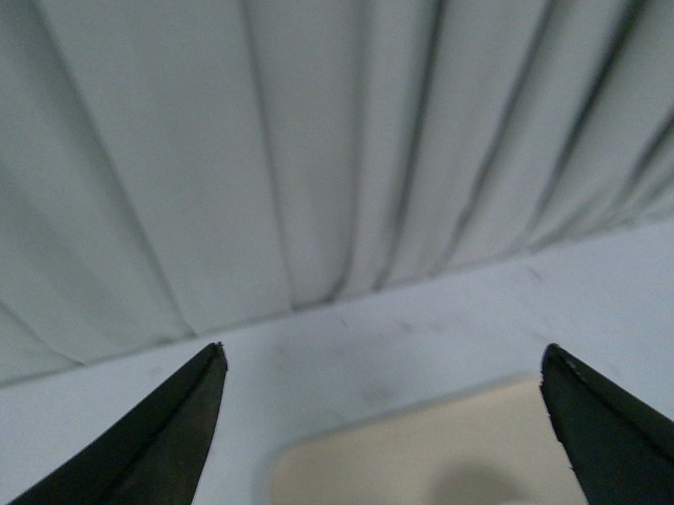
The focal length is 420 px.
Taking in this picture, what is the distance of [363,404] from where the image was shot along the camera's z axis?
1.205 feet

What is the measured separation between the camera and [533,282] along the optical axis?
457 millimetres

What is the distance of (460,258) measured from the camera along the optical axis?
0.471 m

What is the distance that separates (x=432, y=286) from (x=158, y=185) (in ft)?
0.946

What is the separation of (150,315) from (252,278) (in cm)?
10.3

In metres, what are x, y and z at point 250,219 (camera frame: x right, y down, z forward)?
(-0.072, -0.033, 0.351)

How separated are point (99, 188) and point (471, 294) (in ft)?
1.164

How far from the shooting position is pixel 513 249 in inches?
18.99

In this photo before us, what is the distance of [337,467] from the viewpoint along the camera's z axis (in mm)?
333

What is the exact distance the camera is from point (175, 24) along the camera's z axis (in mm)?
213

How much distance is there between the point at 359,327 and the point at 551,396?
0.328m

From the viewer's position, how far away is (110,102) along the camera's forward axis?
0.233m

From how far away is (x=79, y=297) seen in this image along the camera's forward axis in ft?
1.198

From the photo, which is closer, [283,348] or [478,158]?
[478,158]

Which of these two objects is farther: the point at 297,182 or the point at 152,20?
the point at 297,182

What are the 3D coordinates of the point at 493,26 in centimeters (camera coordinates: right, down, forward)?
(10.3, -15.2, 27.3)

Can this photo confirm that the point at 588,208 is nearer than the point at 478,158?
No
